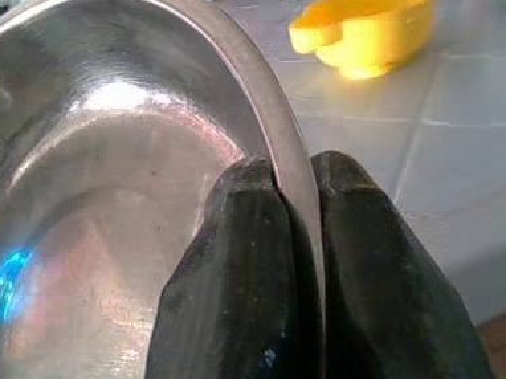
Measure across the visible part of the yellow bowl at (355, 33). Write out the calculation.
Actual size ≈ 11.1 cm
Opposite edges: (293, 47), (433, 16)
Size in pixels = √((433 - 293)² + (47 - 16)²) = 143 px
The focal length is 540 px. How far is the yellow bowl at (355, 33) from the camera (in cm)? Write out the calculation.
Distance = focal length × actual size / size in pixels = 540 × 11.1 / 143 = 41.9 cm
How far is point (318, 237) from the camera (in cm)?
7.4
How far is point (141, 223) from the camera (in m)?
0.143
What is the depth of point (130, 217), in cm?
14.7
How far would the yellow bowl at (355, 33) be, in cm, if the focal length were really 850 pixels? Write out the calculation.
Distance = focal length × actual size / size in pixels = 850 × 11.1 / 143 = 66.0 cm
